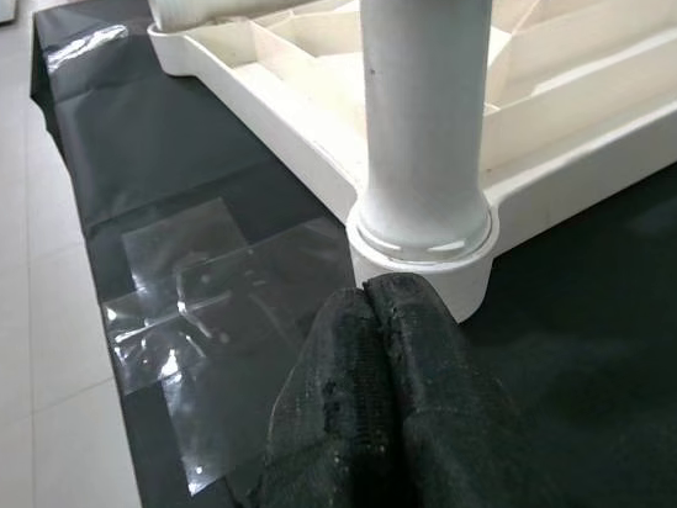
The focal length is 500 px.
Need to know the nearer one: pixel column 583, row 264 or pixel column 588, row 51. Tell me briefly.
The closer one is pixel column 583, row 264.
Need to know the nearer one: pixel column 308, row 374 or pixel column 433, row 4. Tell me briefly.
The closer one is pixel column 308, row 374.
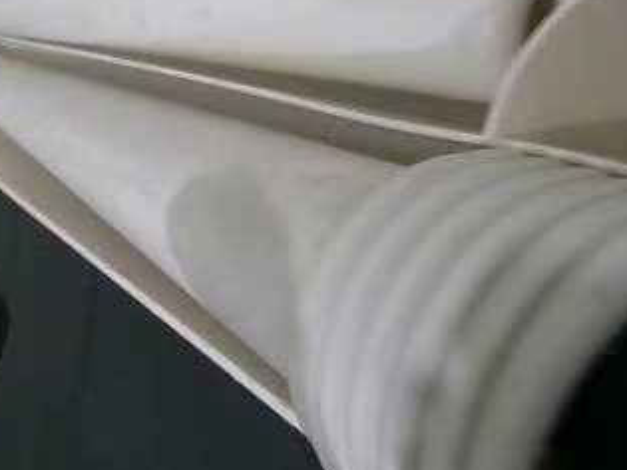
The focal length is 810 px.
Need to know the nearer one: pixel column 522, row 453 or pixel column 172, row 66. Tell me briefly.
The closer one is pixel column 522, row 453.
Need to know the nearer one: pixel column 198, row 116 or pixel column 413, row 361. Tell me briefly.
The closer one is pixel column 413, row 361.
